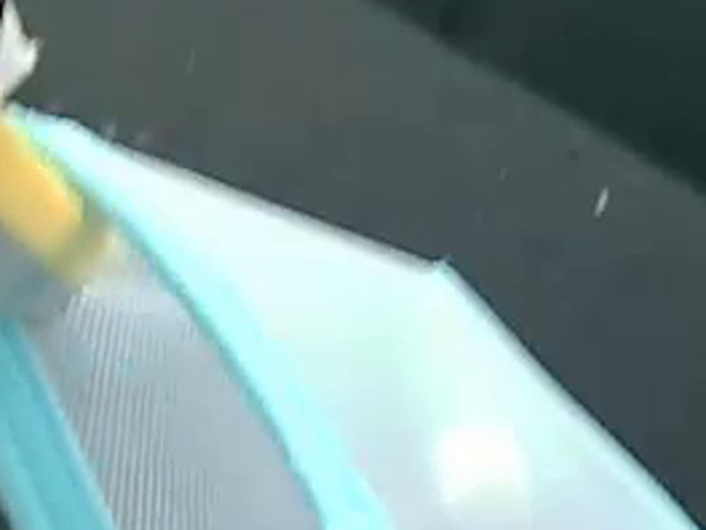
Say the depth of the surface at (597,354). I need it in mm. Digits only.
381
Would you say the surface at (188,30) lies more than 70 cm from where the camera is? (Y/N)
N.
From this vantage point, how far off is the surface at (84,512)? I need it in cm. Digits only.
17.9
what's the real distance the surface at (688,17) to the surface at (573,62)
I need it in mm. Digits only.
73
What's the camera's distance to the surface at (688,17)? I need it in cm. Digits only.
69.5
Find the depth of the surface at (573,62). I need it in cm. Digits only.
73.4
